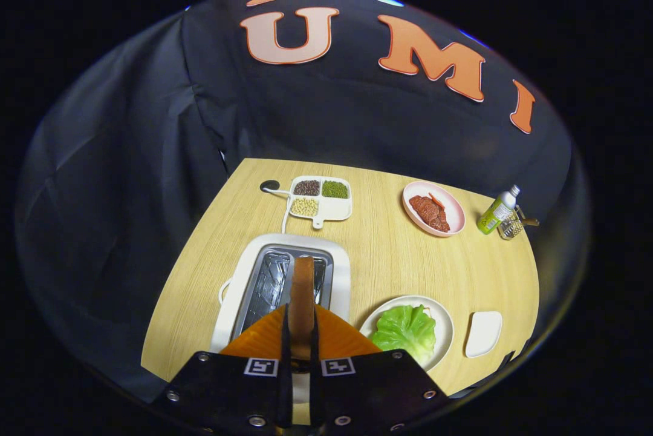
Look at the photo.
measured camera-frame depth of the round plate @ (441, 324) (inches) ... 10
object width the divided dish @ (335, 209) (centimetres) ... 15
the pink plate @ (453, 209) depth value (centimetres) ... 46
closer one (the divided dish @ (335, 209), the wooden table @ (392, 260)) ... wooden table
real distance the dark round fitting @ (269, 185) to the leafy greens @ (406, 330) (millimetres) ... 493
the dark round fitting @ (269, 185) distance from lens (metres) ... 0.52
